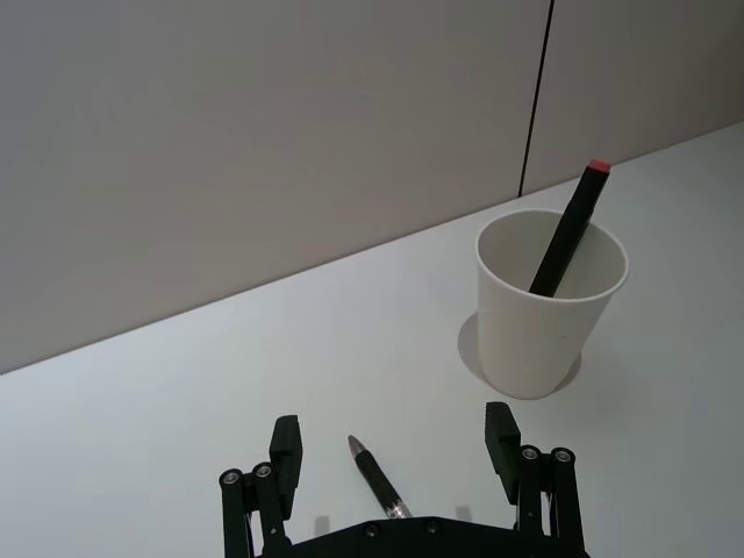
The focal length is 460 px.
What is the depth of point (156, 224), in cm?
34.6
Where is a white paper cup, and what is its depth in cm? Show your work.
Pixel: (533, 336)
Endpoints: (478, 305), (607, 302)
Apparent span = √((607 − 478)² + (305 − 302)²) = 129 px
Physical span ≈ 7.4 cm
Depth = focal length × physical span ÷ apparent span = 460 × 7.4 ÷ 129 = 26.4 cm
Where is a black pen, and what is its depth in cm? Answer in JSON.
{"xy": [370, 473], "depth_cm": 27.7}
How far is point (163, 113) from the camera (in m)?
0.305
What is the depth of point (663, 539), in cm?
25.8
